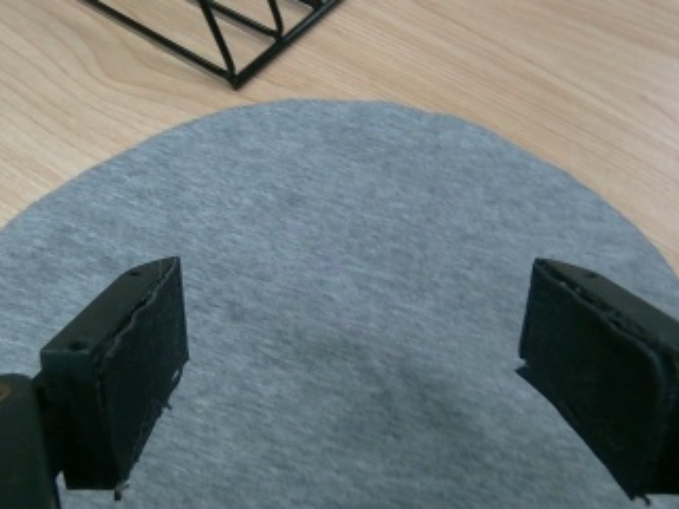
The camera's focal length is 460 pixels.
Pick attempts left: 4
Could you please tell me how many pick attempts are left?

There are 4 pick attempts left.

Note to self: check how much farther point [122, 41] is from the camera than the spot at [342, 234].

Along the depth axis, point [122, 41] lies beyond the spot at [342, 234] by 1.6 inches.

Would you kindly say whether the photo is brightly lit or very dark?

The photo is fairly brightly lit.

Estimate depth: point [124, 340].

Along the camera's viewing axis, point [124, 340] is 2.6 inches out.

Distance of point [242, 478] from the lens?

Point [242, 478] is at a depth of 4.6 inches.

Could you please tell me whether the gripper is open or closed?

It is open.

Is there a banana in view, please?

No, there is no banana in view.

